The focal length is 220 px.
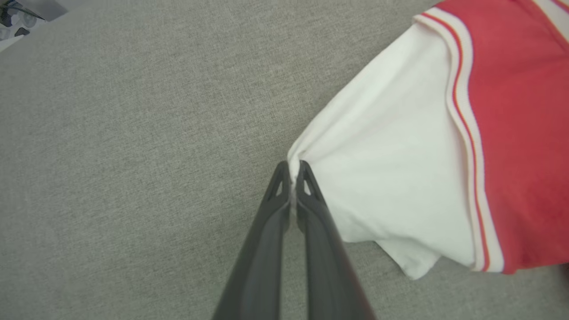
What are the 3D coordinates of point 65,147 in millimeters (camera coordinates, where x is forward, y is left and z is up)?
(160, 168, 3)

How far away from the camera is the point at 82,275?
0.480 feet

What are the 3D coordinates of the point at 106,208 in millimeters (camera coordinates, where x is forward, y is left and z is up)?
(150, 127, -40)

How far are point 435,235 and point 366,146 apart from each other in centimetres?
6.7

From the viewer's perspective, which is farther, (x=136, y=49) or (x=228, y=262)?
(x=136, y=49)

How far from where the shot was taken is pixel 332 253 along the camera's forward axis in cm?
6.2

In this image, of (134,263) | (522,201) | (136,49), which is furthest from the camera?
(136,49)

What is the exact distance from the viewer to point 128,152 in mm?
154

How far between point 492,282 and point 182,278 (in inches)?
7.92

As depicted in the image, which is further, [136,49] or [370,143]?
[136,49]

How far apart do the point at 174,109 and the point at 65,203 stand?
10.8 cm

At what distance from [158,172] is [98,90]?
87mm

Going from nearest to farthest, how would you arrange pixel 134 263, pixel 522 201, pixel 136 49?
pixel 522 201
pixel 134 263
pixel 136 49

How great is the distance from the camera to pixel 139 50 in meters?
0.168

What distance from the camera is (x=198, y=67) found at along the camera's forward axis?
159mm

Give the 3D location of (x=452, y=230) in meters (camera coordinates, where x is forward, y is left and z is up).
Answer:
(0.127, -0.101, -0.047)

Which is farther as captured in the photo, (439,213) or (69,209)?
(69,209)

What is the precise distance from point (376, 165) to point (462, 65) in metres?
0.084

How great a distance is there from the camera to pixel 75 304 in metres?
0.145

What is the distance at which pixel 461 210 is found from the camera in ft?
0.424

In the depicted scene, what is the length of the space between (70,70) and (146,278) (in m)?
0.178

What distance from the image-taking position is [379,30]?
0.154 meters

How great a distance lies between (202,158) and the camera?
0.149 m
